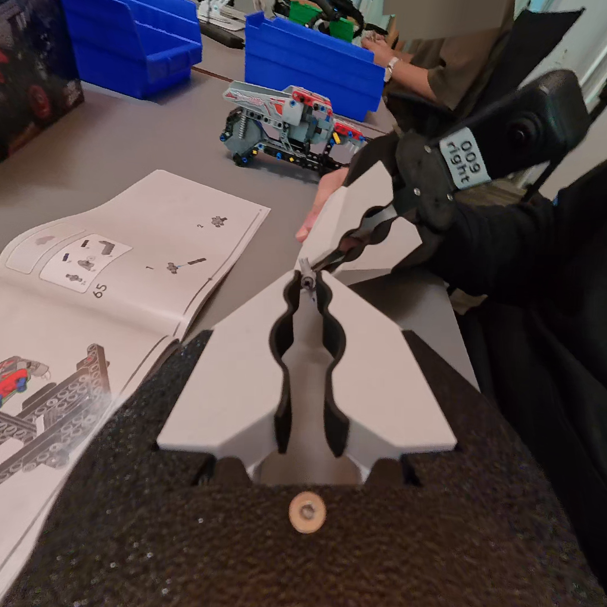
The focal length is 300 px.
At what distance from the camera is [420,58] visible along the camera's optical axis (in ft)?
3.308

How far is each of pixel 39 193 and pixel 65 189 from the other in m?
0.019

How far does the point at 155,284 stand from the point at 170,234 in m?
0.073

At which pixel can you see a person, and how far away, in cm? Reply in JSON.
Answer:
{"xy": [436, 64], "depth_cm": 95.4}

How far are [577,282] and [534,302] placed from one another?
63mm

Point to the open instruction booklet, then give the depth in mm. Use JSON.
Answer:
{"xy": [126, 277], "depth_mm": 207}

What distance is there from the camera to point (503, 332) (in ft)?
0.989

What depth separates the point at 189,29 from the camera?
0.527m

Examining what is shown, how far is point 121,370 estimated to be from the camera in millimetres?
162

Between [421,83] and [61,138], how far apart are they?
1.049 meters

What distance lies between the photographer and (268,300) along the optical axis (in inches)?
4.36

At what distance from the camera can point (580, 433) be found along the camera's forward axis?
0.651ft

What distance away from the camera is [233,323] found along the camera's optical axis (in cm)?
9.9

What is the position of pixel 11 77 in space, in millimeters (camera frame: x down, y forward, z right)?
(-197, 271, -255)

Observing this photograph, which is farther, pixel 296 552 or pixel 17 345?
pixel 17 345

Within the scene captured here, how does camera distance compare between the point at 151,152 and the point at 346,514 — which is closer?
the point at 346,514

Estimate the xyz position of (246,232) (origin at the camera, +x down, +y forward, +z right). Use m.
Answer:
(-0.069, 0.294, -0.054)

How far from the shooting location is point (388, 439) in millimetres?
64

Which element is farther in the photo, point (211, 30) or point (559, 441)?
point (211, 30)
